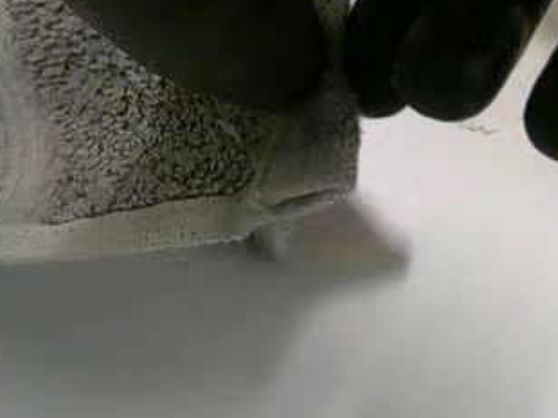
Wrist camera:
1. closer to camera: pixel (40, 391) or pixel (431, 359)?
pixel (40, 391)
2. Is the gap between the camera and pixel (215, 336) smaller than 80 centimetres? Return a boolean.
true
3. How far off is pixel (483, 330) from whoever took this picture?
roughly 36.6 centimetres
4. How long would a straight line from pixel (279, 276) to pixel (434, 290) be?
roughly 8.6 centimetres
